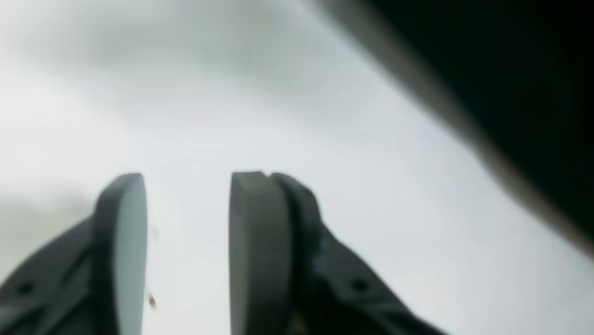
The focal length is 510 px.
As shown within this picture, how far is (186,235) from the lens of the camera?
0.189 meters

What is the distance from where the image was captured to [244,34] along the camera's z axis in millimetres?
209

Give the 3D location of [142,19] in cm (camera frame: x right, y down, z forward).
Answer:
(-6.2, -5.9, 20.5)

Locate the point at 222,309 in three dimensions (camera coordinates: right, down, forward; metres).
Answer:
(-0.028, 0.053, 0.185)

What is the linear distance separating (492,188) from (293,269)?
0.140 m

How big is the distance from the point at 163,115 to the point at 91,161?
3.3 centimetres

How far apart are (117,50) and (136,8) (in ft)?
0.060

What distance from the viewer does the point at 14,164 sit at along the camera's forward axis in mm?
187

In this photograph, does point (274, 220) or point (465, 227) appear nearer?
point (274, 220)

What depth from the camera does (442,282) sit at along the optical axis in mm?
198

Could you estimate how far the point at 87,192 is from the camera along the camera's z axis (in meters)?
0.188

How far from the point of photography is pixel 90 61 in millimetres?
199

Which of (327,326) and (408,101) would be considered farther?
(408,101)

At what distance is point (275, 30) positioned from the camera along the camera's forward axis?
21.0 centimetres

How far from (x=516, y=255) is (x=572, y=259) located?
0.021 m

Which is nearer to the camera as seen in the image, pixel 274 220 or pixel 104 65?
pixel 274 220

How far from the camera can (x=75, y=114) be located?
194 millimetres

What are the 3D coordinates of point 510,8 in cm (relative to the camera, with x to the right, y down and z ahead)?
(7.9, -6.0, 22.5)

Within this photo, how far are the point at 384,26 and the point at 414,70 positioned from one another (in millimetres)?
21

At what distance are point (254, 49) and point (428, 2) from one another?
0.069 metres

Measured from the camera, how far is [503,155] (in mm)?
211
